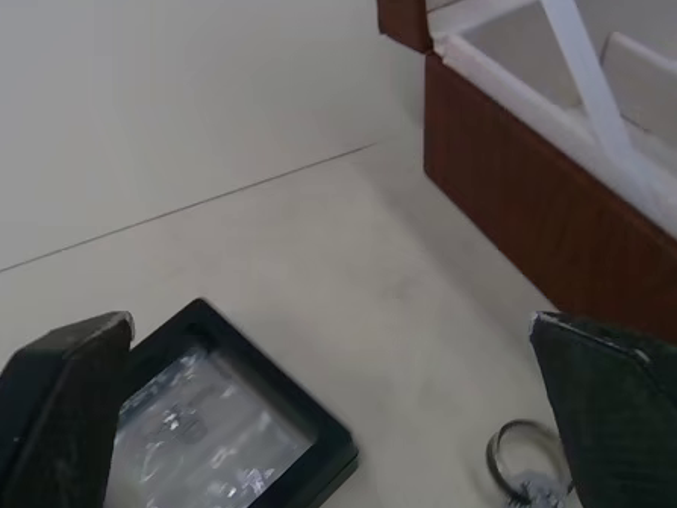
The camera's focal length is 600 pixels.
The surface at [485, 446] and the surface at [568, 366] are 3.2in apart.
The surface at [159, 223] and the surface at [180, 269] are 1.1in apart.
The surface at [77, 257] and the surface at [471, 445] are 6.3in apart.
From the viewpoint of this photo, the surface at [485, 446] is 6.5in away.
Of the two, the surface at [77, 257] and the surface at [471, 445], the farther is the surface at [77, 257].
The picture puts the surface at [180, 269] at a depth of 8.6in.
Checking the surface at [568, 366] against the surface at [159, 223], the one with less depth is the surface at [568, 366].
